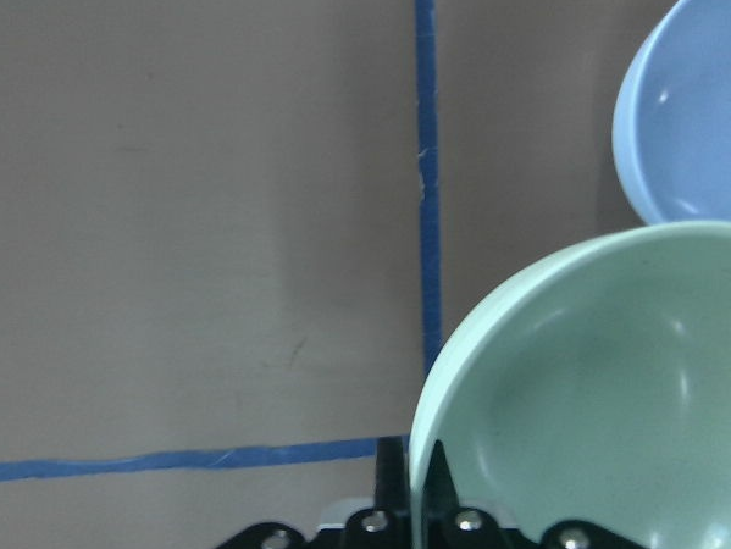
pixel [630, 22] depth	11 inches.
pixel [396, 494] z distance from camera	5 inches.
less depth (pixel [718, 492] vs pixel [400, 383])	Pixel [718, 492].
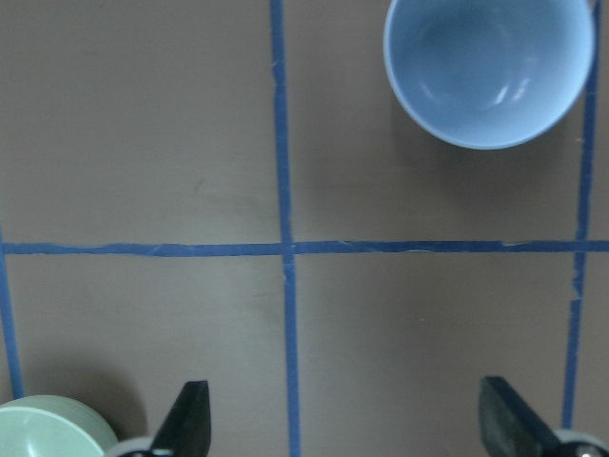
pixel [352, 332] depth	15 inches.
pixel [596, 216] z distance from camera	14 inches.
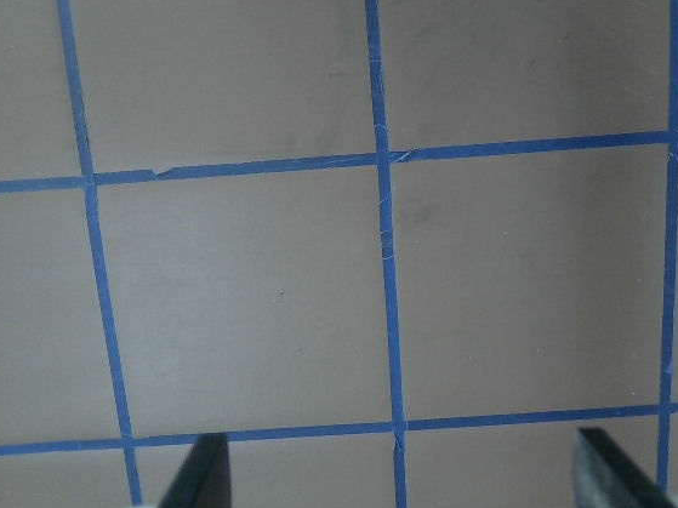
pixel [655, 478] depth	20 inches.
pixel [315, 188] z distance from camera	18 inches.
